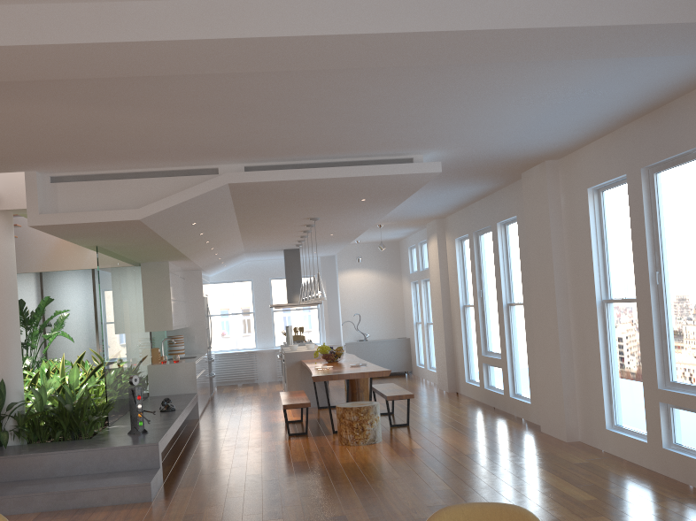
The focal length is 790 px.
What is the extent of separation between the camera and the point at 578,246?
7.24m

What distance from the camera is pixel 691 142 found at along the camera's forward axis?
5.32 m

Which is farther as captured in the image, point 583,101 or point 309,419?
point 309,419

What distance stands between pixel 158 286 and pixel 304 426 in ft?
10.2

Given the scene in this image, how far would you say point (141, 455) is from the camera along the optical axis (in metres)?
6.76

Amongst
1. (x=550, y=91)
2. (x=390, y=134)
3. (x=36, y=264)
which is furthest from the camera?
(x=36, y=264)

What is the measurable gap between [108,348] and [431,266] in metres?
5.95

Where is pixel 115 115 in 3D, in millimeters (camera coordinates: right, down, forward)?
(-1420, -885, 4823)

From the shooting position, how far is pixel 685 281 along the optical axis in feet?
18.4

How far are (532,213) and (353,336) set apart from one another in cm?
836

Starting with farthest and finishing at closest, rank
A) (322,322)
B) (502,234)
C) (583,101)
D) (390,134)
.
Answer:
1. (322,322)
2. (502,234)
3. (390,134)
4. (583,101)

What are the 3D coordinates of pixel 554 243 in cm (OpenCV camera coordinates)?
(198, -16, 756)

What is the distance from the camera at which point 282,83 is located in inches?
174

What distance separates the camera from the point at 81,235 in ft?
23.7

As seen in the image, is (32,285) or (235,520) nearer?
(235,520)

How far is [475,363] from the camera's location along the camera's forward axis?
1122cm

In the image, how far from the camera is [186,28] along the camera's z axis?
11.1 feet

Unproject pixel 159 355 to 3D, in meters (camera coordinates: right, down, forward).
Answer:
(-2.81, 1.42, 11.66)

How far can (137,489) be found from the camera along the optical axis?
616 cm

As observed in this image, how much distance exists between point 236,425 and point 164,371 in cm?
161

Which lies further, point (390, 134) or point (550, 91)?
point (390, 134)

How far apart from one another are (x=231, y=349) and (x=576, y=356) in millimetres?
10012

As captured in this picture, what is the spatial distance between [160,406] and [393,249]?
8032 millimetres
